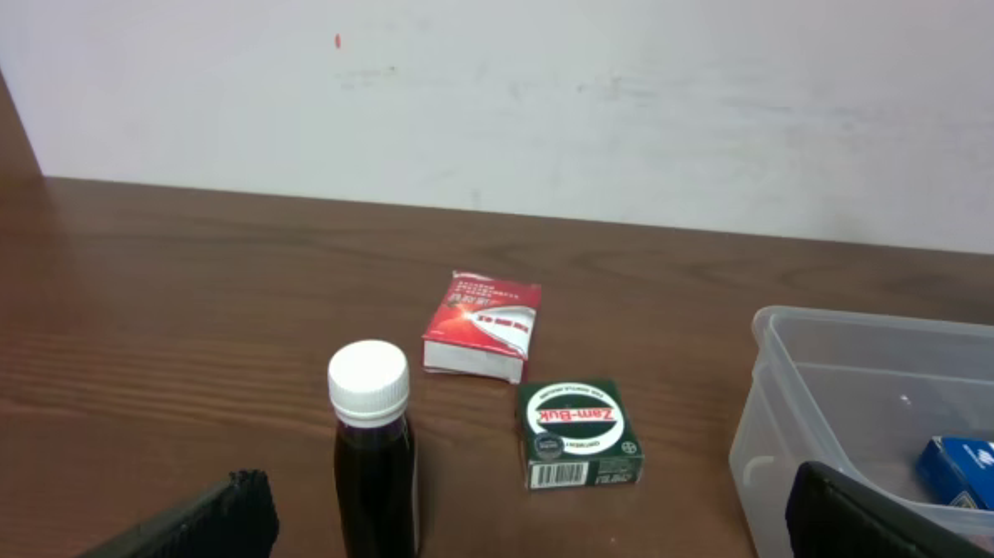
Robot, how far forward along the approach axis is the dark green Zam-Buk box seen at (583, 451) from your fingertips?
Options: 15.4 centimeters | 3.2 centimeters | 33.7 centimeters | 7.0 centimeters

15.4 centimeters

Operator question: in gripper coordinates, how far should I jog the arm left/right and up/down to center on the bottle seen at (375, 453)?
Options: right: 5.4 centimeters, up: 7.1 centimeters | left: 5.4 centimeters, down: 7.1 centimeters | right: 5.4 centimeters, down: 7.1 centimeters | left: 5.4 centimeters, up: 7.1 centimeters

left: 5.4 centimeters, down: 7.1 centimeters

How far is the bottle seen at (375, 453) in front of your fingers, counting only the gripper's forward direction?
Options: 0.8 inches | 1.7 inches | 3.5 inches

3.5 inches

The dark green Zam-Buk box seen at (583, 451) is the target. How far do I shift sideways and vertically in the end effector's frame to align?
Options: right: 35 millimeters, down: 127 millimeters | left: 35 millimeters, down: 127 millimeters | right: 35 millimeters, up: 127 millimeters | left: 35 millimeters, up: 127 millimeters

right: 35 millimeters, down: 127 millimeters

